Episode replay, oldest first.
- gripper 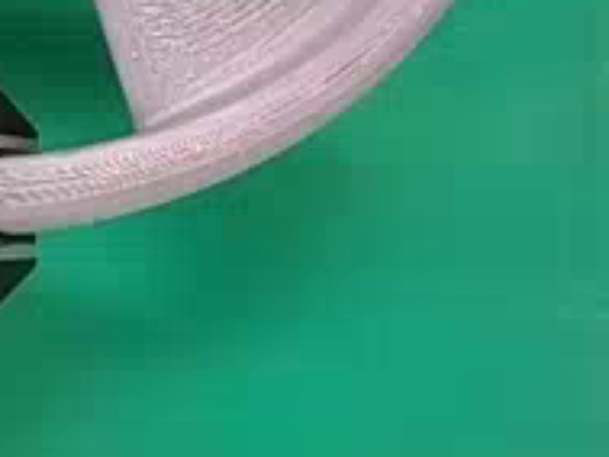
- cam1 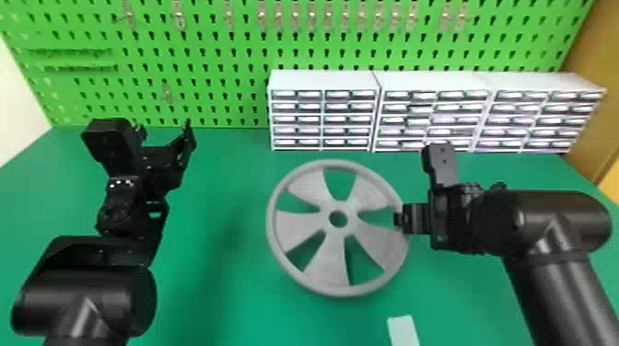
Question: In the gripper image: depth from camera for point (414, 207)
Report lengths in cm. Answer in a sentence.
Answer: The depth is 36.1 cm.

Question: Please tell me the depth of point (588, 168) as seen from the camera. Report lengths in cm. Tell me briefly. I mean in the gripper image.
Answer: Roughly 43.8 cm from the viewpoint.

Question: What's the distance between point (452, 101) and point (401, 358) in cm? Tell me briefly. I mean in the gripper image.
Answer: ~14.4 cm

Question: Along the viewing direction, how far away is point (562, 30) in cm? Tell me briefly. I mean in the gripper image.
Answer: Roughly 43.8 cm.

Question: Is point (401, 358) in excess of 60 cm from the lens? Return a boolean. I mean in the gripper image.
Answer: False

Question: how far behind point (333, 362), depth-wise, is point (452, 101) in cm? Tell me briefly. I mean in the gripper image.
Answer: Looks like 5.6 cm.

